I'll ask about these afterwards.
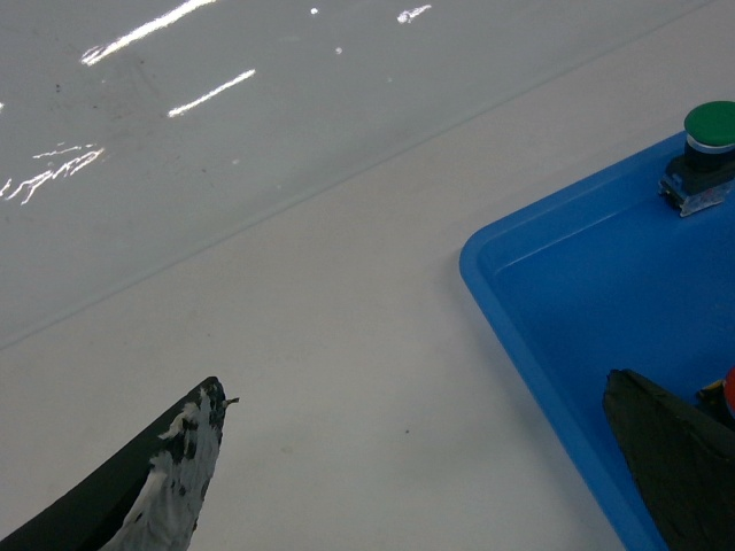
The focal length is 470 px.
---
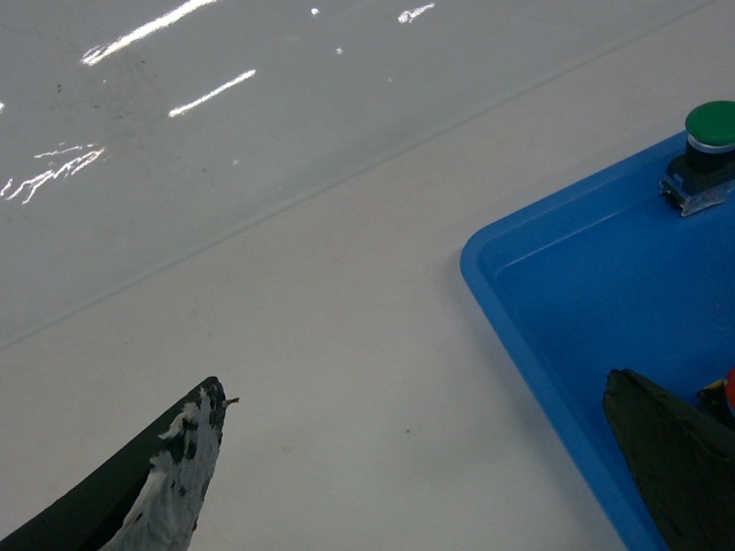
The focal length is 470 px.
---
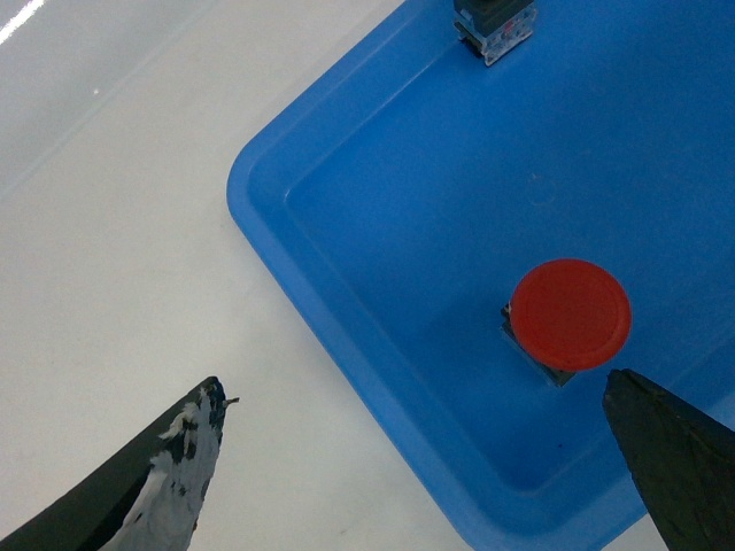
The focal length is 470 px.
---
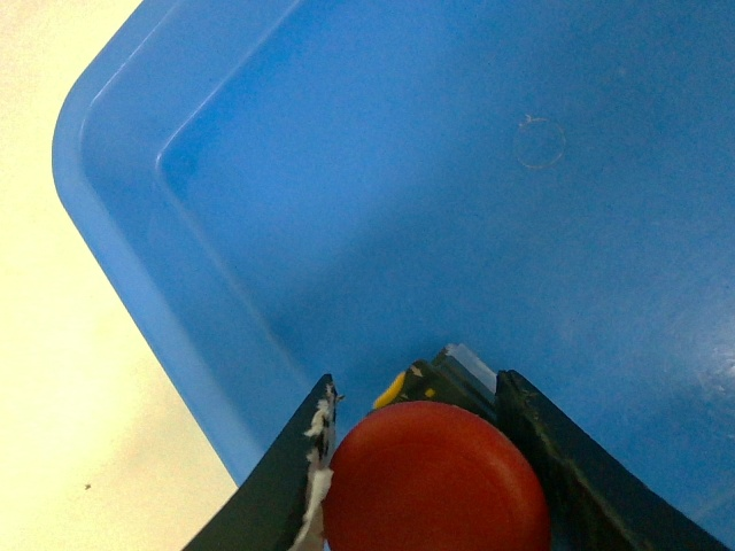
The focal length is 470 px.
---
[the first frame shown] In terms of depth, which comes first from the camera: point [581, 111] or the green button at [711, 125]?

green button at [711, 125]

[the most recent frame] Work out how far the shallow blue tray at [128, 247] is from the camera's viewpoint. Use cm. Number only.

15.6

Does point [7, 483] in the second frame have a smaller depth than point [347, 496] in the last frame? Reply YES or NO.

NO

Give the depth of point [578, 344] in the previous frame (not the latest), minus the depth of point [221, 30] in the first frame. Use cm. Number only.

-25.9

